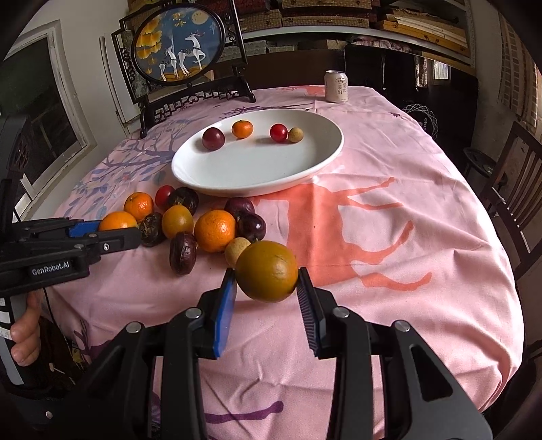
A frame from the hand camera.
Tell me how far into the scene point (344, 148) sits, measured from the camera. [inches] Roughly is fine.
12 in
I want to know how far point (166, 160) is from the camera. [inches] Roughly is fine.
14 in
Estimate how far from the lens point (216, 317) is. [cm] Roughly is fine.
7 cm
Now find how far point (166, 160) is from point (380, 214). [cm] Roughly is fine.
38 cm
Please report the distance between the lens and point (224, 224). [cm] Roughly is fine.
18 cm
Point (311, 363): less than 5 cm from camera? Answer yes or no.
no
